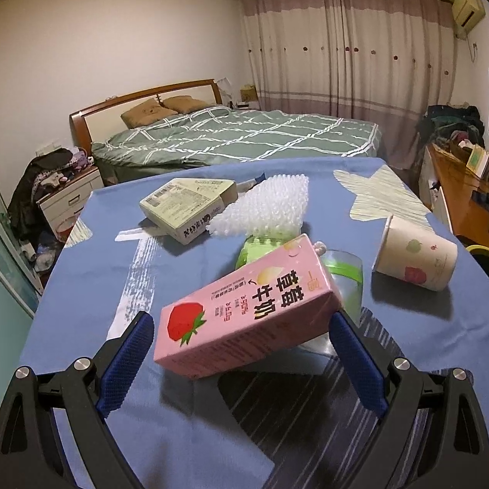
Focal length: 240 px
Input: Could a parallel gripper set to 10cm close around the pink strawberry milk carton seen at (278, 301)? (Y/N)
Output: Y
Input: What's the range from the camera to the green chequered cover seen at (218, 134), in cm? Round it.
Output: I'd estimate 148cm.
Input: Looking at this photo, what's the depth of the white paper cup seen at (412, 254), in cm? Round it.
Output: Around 18cm.
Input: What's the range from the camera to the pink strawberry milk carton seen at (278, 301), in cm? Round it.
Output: The pink strawberry milk carton seen at (278, 301) sits about 12cm away.
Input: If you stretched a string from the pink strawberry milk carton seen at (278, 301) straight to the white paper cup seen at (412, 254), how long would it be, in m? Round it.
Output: 0.15m or so.
